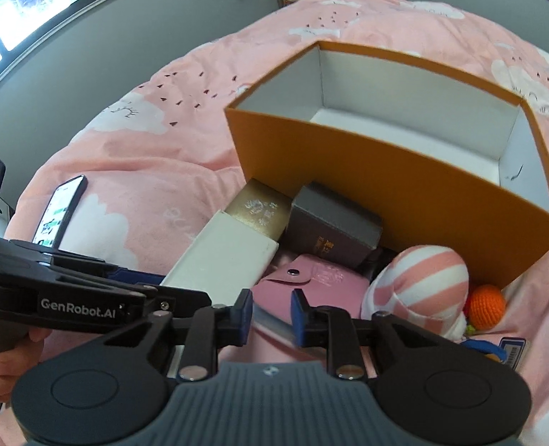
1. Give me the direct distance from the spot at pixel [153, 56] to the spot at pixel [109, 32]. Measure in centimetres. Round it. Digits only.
32
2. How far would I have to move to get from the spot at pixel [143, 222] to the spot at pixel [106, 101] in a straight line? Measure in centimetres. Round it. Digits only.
130
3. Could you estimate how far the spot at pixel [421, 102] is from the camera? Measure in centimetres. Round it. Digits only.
30
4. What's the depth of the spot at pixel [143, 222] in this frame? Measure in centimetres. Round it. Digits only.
22
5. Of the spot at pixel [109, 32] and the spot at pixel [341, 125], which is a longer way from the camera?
spot at pixel [109, 32]
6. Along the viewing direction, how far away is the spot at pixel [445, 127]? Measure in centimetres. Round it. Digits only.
30
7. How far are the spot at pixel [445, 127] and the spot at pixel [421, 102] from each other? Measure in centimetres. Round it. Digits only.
5
